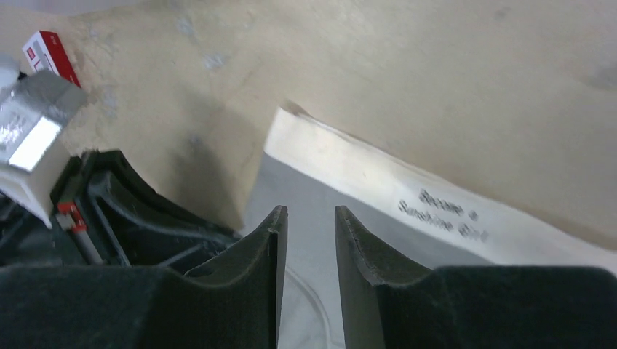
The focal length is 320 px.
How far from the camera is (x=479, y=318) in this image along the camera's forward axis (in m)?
0.03

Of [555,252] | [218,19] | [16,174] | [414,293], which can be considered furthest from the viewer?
[218,19]

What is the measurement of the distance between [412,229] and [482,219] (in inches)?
1.66

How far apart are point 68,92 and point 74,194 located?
0.181 ft

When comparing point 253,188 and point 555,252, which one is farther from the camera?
point 253,188

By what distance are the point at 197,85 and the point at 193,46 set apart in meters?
0.03

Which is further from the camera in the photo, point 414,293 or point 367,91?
point 367,91

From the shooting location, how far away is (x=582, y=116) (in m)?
0.16

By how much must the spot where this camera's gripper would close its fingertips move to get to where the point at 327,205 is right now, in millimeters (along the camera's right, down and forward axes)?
(11, 3, 82)

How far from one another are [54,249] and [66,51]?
0.738 feet

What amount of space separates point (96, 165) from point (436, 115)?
0.702 feet

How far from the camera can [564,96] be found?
0.16 meters

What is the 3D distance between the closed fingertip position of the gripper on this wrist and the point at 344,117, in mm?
84

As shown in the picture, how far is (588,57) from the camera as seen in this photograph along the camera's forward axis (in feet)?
0.49

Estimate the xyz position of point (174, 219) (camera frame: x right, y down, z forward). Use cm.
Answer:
(-10.2, 2.9, 22.9)

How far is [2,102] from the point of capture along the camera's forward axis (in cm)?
13.9

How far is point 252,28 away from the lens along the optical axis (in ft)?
0.72

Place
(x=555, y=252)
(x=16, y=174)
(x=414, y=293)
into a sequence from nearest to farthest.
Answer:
(x=414, y=293) < (x=16, y=174) < (x=555, y=252)

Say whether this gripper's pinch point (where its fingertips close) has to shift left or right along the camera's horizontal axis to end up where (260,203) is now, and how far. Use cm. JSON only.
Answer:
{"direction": "left", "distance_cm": 4.2}

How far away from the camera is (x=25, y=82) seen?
14.1cm

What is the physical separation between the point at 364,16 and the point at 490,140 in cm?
10.3

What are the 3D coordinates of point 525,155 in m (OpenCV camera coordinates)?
(0.116, -0.014, 0.172)

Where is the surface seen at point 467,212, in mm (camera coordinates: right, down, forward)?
(93, 20, 192)

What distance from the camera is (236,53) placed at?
9.04 inches

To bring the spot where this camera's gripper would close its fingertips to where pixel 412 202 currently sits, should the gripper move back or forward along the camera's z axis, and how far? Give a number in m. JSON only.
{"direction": "forward", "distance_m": 0.055}

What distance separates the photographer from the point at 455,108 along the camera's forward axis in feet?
0.59
